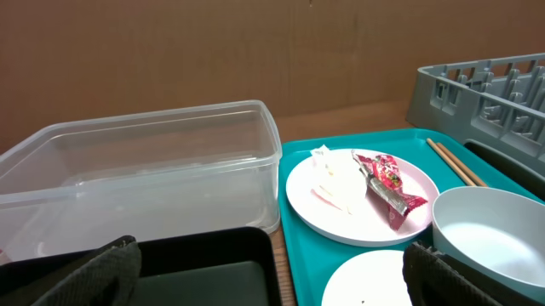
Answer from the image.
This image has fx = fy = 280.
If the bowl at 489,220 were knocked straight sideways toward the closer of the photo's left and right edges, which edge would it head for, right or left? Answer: right
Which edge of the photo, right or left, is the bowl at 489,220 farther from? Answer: left
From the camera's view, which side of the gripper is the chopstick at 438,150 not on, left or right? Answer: left
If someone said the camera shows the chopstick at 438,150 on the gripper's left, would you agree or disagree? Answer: disagree
